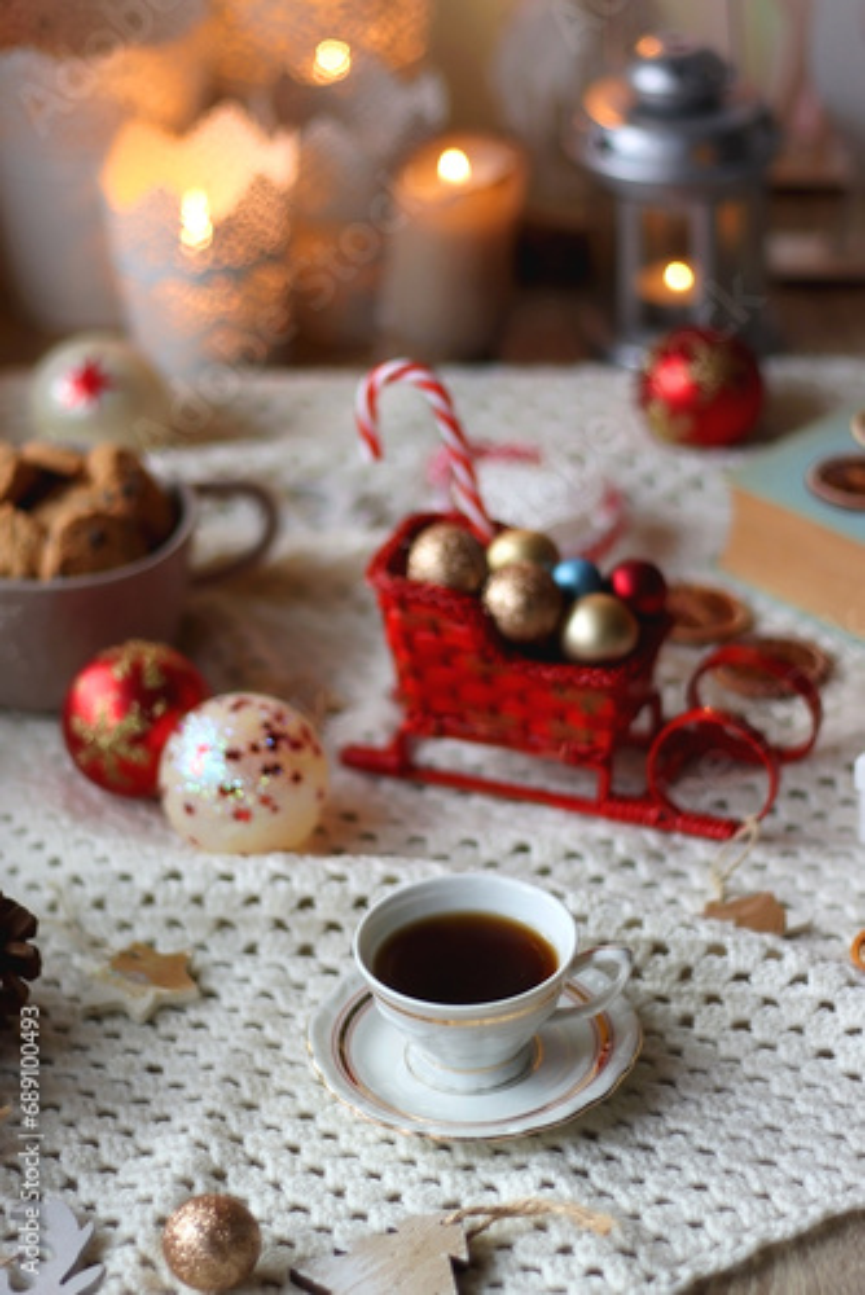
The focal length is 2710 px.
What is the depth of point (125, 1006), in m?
1.057
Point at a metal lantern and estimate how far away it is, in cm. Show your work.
Location: (682, 192)
Opposite edges: (664, 37), (695, 322)
Apparent size = sqrt((695 - 664)^2 + (322 - 37)^2) = 287 px
Physical size ≈ 15.8 cm
Depth = focal length * physical size / apparent size = 2710 * 15.8 / 287 = 149.2 cm
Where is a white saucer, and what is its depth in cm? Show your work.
Location: (480, 1114)
Opposite edges: (314, 1065), (628, 1070)
Apparent size = sqrt((628 - 314)^2 + (1070 - 1065)^2) = 314 px
Physical size ≈ 11.6 cm
Depth = focal length * physical size / apparent size = 2710 * 11.6 / 314 = 100.1 cm
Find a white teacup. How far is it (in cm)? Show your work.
Location: (485, 1021)
Opposite edges: (366, 982), (630, 972)
Apparent size = sqrt((630 - 366)^2 + (982 - 972)^2) = 264 px
Physical size ≈ 9.6 cm
Depth = focal length * physical size / apparent size = 2710 * 9.6 / 264 = 98.5 cm
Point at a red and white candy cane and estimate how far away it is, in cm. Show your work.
Location: (444, 426)
Opposite edges: (376, 366), (493, 534)
Apparent size = sqrt((493 - 376)^2 + (534 - 366)^2) = 205 px
Physical size ≈ 9.0 cm
Depth = focal length * physical size / apparent size = 2710 * 9.0 / 205 = 119.0 cm
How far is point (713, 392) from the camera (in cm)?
137.2
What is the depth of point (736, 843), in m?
1.128
